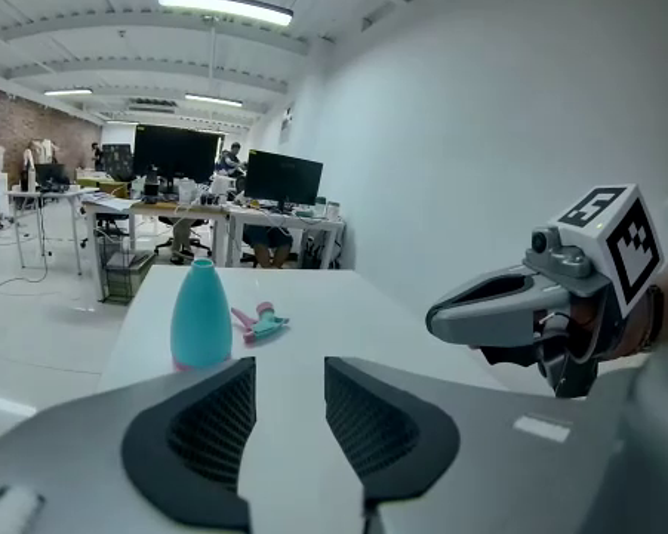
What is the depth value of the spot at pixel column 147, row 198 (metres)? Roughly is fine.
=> 1.05 m
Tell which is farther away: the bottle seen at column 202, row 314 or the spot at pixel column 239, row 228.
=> The spot at pixel column 239, row 228
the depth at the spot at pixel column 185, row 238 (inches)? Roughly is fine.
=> 71 in
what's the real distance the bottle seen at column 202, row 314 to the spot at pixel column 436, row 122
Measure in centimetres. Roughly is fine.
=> 150 cm
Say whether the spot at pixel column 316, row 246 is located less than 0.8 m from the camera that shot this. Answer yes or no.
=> No
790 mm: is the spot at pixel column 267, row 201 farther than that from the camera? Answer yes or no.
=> Yes
